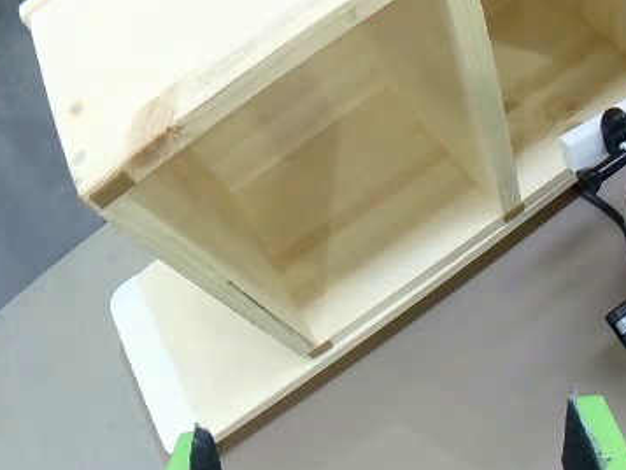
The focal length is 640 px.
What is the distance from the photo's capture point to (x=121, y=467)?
161.2 centimetres

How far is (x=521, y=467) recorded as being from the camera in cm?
46.7

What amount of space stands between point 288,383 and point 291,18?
1.068 ft

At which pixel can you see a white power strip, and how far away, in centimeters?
(590, 141), 37.6 centimeters

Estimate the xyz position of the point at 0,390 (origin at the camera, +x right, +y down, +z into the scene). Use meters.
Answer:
(-1.033, 0.507, 1.888)

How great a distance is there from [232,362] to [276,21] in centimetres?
34.3

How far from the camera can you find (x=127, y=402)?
1.692 m

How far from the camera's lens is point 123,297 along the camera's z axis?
2.008ft

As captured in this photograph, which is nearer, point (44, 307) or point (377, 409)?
point (377, 409)

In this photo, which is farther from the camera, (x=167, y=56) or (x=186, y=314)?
(x=186, y=314)

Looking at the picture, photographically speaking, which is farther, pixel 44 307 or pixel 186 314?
pixel 44 307

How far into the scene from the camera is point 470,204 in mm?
508

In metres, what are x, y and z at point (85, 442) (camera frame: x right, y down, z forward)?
(-0.659, 0.595, 1.688)

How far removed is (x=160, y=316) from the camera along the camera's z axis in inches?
23.25

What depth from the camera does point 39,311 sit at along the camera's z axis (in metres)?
1.965

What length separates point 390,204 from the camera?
0.535 m

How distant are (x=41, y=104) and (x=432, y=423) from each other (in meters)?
2.425

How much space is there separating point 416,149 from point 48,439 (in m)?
1.636
